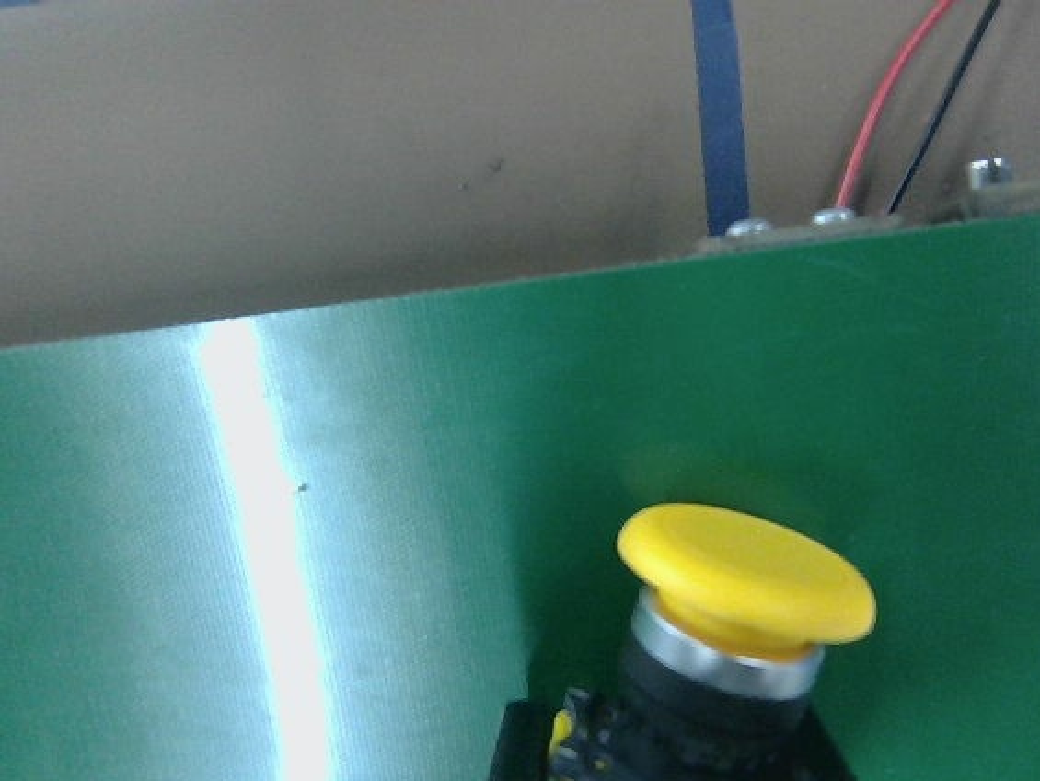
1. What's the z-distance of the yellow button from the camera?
0.129 m
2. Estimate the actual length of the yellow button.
0.041 m
